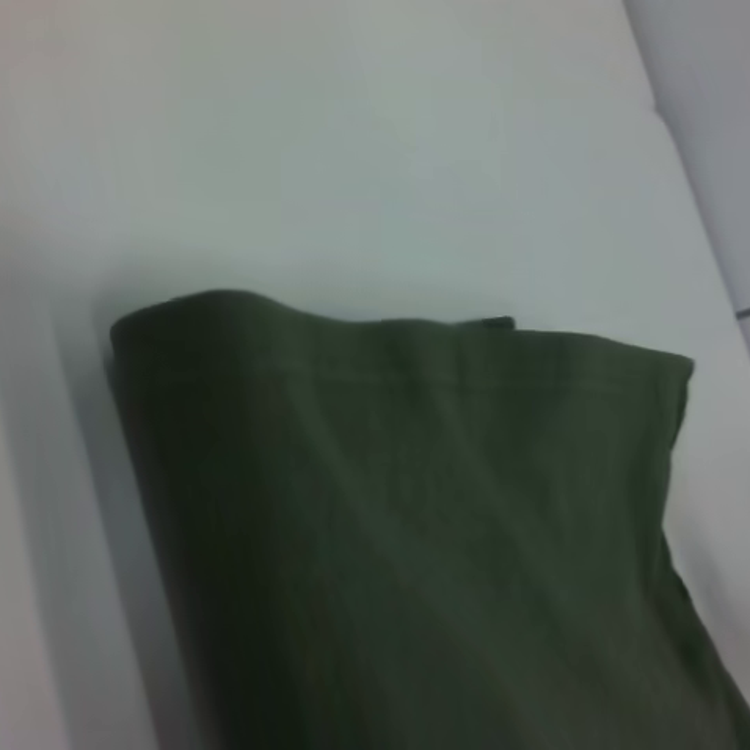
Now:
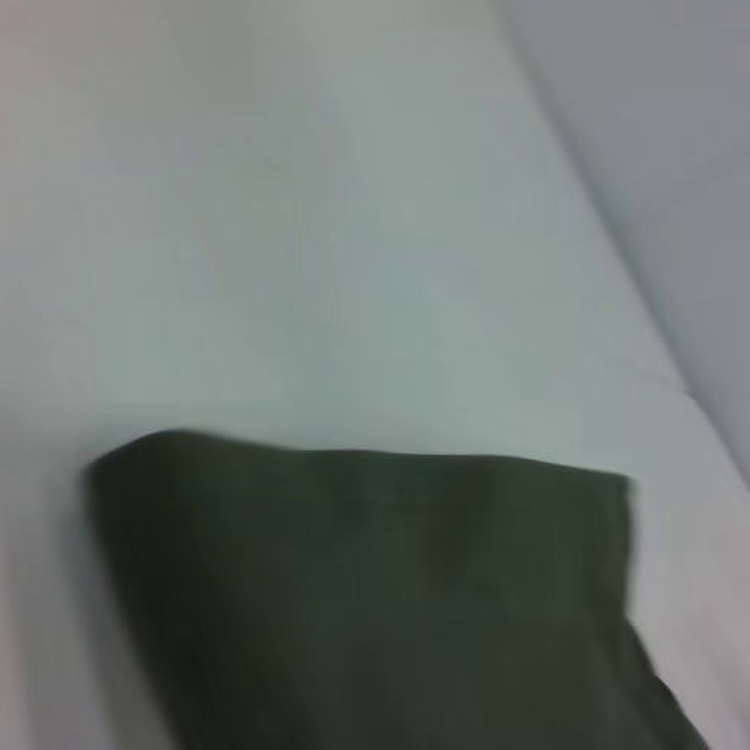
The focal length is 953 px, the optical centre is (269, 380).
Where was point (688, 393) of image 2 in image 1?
[671, 125]
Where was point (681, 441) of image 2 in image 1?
[654, 179]
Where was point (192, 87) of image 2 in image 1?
out of view
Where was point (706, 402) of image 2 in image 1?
[690, 138]
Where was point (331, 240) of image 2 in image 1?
out of view
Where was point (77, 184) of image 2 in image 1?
out of view
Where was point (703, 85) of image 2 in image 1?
out of view
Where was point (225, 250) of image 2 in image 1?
out of view
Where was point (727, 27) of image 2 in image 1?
out of view
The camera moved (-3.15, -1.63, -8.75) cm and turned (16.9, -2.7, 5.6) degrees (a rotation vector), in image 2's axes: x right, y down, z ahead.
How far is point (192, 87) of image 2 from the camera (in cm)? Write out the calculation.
In image 1: out of view, so can't triangulate
Depth ≈ 47.1 cm
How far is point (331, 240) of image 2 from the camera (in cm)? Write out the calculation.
In image 1: out of view, so can't triangulate
Depth ≈ 49.3 cm
